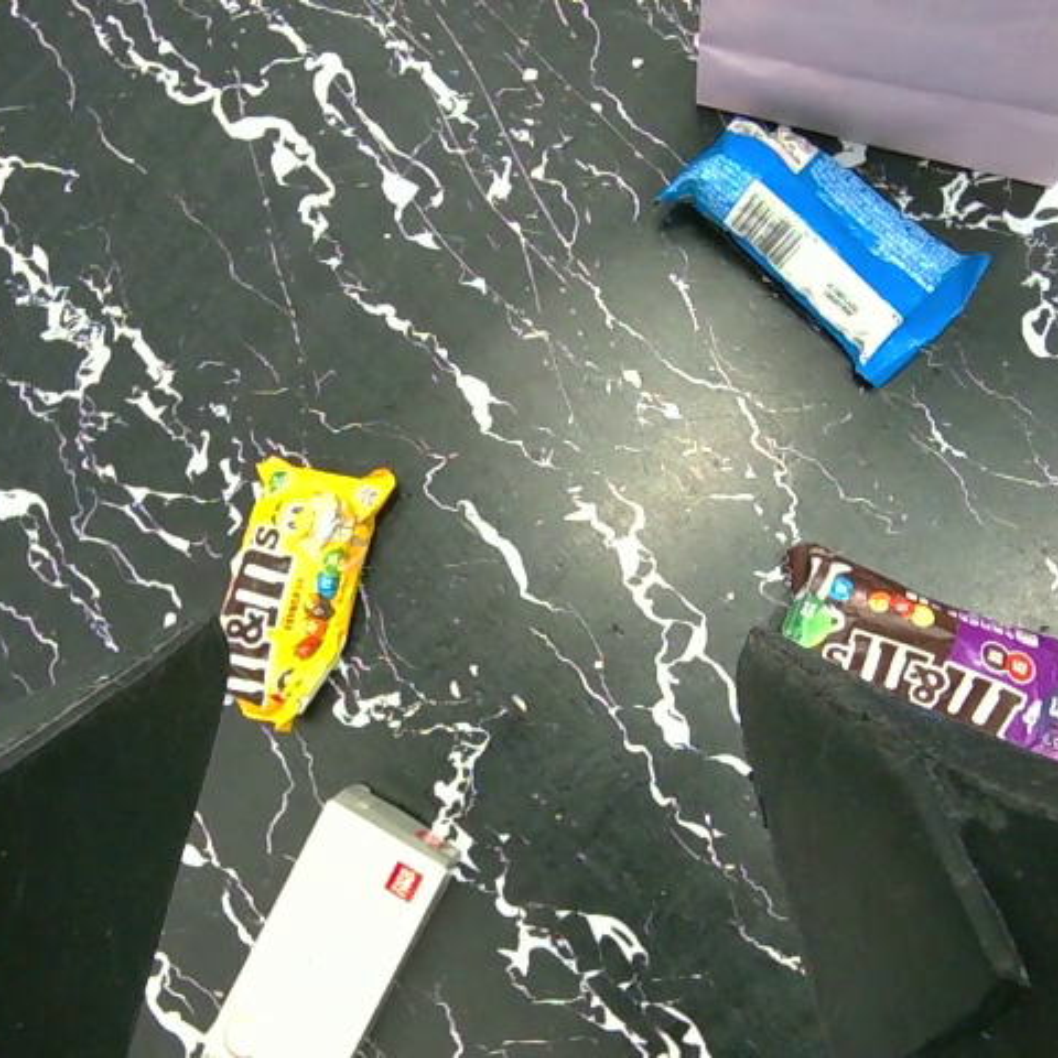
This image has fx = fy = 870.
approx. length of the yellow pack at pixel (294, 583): 11 cm
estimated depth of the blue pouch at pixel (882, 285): 34 cm
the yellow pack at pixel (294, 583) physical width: 5 cm
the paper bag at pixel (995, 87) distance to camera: 30 cm
